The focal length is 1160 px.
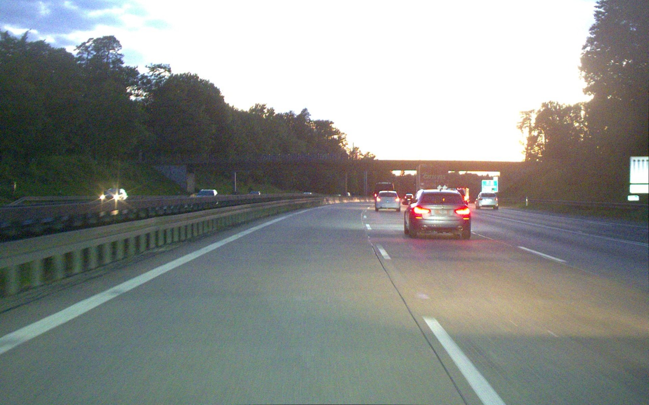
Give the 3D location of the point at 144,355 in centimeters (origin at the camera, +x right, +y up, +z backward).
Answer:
(-154, -136, -1005)

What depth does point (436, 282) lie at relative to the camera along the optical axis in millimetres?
18192

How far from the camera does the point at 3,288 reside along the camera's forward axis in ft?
54.8

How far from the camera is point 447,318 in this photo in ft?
43.6

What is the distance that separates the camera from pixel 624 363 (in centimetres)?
1004

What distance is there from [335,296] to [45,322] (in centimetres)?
453

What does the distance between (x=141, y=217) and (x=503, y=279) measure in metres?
9.54

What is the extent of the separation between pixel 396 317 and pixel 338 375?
4.14 metres

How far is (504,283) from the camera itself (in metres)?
18.1

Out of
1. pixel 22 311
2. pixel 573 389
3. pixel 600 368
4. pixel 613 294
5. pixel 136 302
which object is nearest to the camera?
pixel 573 389

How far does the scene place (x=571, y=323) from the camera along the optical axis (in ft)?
42.3

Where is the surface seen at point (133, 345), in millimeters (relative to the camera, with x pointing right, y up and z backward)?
(-1768, -1366, -10825)

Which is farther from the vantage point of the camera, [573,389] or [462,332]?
[462,332]

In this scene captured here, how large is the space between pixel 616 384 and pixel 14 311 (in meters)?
7.59

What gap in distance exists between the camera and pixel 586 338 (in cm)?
1166

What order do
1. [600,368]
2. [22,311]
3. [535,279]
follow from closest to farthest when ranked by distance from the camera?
1. [600,368]
2. [22,311]
3. [535,279]

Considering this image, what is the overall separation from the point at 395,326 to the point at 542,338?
1645 mm

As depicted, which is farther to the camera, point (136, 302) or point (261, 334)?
point (136, 302)

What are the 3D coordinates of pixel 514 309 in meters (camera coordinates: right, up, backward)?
(2.37, -1.37, -14.30)

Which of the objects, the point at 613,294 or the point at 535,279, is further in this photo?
the point at 535,279

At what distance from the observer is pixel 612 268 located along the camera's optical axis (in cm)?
2181

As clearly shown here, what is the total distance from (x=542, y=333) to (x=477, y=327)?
2.41 ft

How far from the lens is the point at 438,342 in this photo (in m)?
11.2
